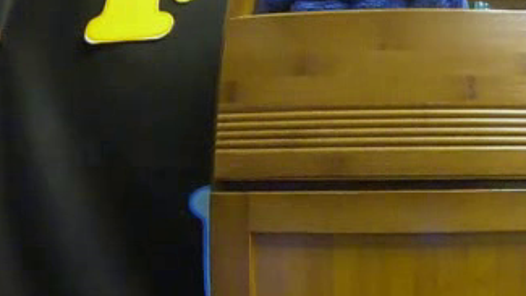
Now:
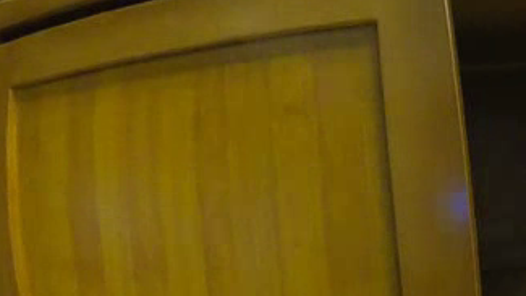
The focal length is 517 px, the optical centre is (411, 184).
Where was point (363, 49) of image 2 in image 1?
out of view
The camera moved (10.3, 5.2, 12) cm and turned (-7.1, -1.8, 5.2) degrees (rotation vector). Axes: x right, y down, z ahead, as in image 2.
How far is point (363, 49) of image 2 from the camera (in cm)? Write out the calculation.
In image 1: out of view, so can't triangulate
Depth ~ 19.2 cm
